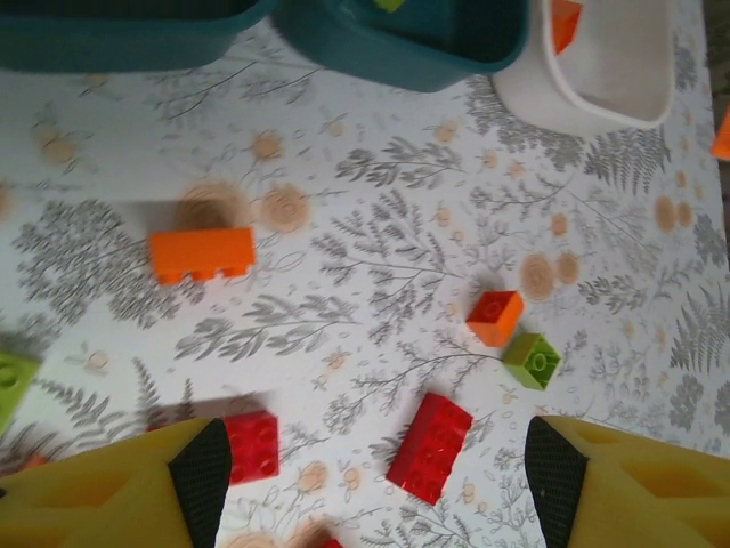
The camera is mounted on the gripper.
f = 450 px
> In the picture, if the long orange brick seen at [203, 254] slid a little to the left, would the sideways gap between the long orange brick seen at [203, 254] and the green brick seen at [532, 360] widen?
Yes
> If the arm picks up objects in order from the left of the image to the right, which does it grab first, the small orange brick seen at [496, 315] or the square red brick seen at [252, 446]?
The square red brick
> If a robot cleared objects in order of distance from the camera, farthest first, would the green brick seen at [532, 360] be cleared before the long orange brick seen at [203, 254]?
Yes
> If the long orange brick seen at [203, 254] were moved slightly rightward in the frame, would it get farther from the green brick seen at [532, 360] in the image?
No
> Were the photo printed and hung upside down on a wall, which of the long red brick seen at [430, 446] or the long orange brick seen at [203, 254] would be seen nearer the ceiling?
The long red brick
> Of the two ends of the x-interval covering the square red brick seen at [252, 446] and the long red brick seen at [430, 446], which, right or left, is set by the long red brick seen at [430, 446]?
Right
